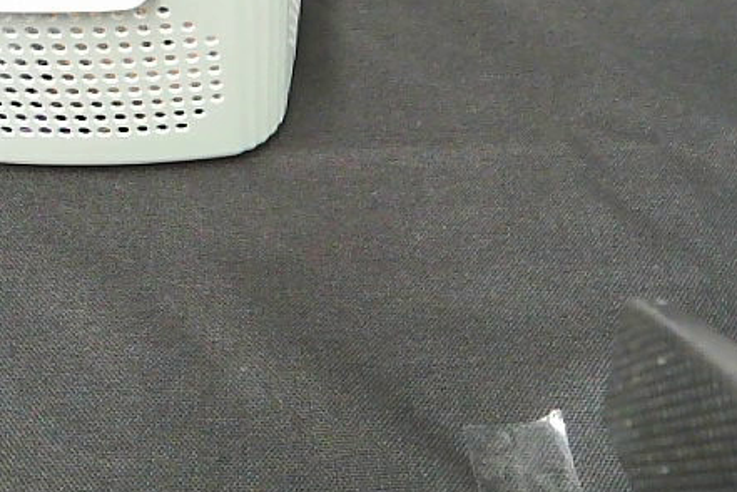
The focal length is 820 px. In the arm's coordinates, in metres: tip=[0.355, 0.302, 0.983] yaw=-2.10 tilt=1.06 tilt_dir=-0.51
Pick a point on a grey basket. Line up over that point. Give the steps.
Grey basket: pixel (92, 81)
Where the gripper would land: below the picture
Offset right in the picture ≈ -0.102 m
Offset up in the picture ≈ 0.242 m
Picture right, in the arm's axes = (cos(yaw), sin(yaw)) = (cos(-2.10), sin(-2.10)) = (-0.505, -0.863)
Picture up, in the arm's axes = (-sin(yaw), cos(yaw)) = (0.863, -0.505)
Move = offset right × picture right + offset up × picture up = -0.102 × (-0.505, -0.863) + 0.242 × (0.863, -0.505) = (0.260, -0.034) m
New position = tip + move = (0.355, 0.302) + (0.260, -0.034) = (0.615, 0.268) m
Distance to move = √(0.260² + (-0.034)²) = 0.262 m
Lined up already (within 0.02 m)? 0.262 ≥ 0.02, so no
